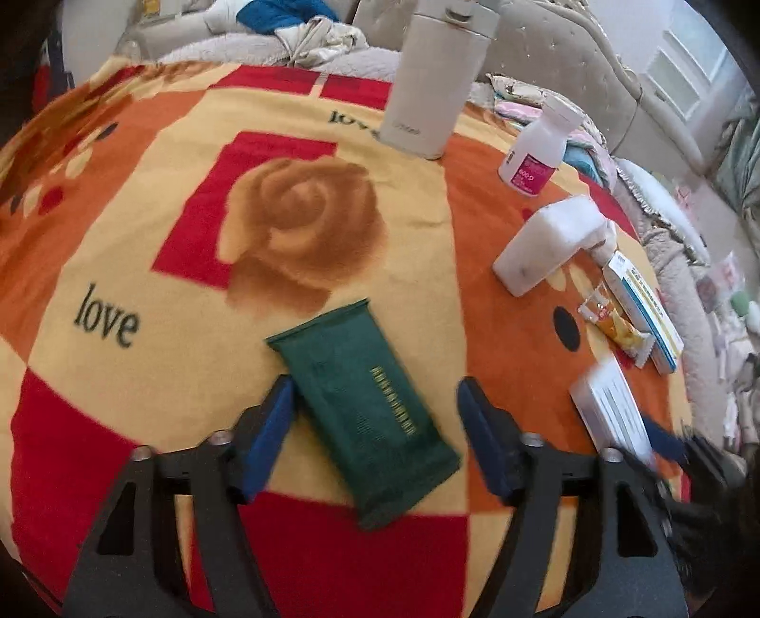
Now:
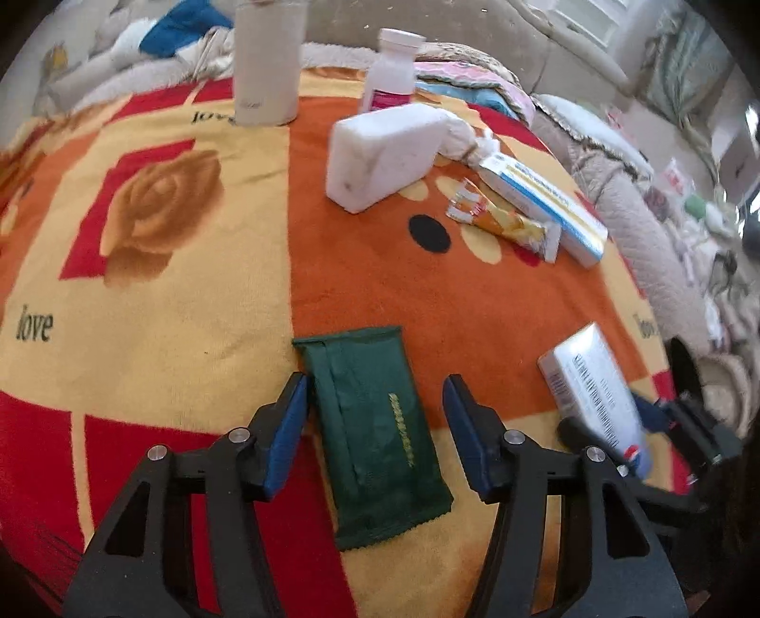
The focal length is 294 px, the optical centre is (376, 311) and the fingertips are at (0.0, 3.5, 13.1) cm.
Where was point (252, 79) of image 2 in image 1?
[417, 102]
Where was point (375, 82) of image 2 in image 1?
[530, 147]
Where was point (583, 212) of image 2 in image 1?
[669, 323]
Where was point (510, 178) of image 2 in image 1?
[628, 284]
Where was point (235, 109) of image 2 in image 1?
[382, 124]
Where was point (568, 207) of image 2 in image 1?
[661, 318]
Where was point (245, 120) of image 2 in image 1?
[395, 141]
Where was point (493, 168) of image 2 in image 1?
[618, 272]
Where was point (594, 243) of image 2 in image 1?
[673, 356]
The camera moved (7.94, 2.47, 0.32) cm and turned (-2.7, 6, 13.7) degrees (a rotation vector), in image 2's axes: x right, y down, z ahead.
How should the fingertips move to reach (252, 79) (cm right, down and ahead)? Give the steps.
In image 1: (417, 102)
Lens distortion: too large to triangulate
Depth ≈ 17.6 cm
Right of the camera ≈ -10.7 cm
Down from the camera ≈ -20.0 cm
Offset = (right, down, depth) - fingertips = (-10.7, -20.0, 17.6) - (0.0, 3.5, 13.1) = (-10.7, -23.5, 4.5) cm
Between the fingers? no
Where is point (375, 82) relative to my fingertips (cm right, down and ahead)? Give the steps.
In image 1: (530, 147)
Lens distortion: too large to triangulate
Depth ≈ 21.1 cm
Right of the camera ≈ 0.0 cm
Down from the camera ≈ -21.1 cm
Offset = (right, down, depth) - fingertips = (0.0, -21.1, 21.1) - (0.0, 3.5, 13.1) = (0.0, -24.6, 8.0) cm
Between the fingers? no
